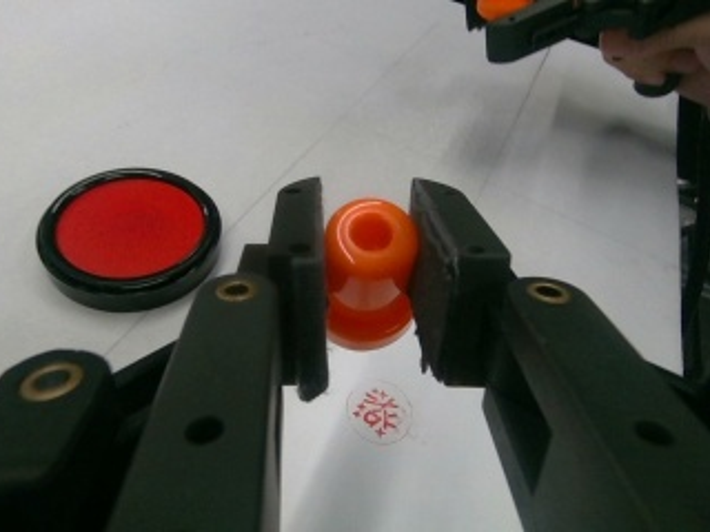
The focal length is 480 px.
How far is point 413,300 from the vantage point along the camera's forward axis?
0.100 m

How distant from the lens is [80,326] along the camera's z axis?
0.549ft

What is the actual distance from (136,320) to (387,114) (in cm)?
19.6

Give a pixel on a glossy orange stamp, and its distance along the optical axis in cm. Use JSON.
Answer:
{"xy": [369, 271], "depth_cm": 9.3}

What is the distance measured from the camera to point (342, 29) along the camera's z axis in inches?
14.26

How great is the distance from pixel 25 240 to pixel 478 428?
0.189 m

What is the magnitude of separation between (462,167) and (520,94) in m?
0.113

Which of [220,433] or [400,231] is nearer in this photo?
[220,433]

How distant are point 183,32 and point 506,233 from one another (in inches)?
9.76

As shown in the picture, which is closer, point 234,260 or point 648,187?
point 234,260

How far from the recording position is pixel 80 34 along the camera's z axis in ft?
0.955

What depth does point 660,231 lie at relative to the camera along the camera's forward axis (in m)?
0.272

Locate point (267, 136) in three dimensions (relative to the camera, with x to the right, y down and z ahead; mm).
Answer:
(-48, -71, 261)

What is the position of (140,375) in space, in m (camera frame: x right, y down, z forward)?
(-0.031, 0.016, 0.067)

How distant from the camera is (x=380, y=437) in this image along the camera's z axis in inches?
6.45

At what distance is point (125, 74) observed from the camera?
0.273 metres

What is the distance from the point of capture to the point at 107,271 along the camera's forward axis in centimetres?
17.0

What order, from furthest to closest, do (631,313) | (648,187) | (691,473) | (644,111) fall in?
(644,111), (648,187), (631,313), (691,473)
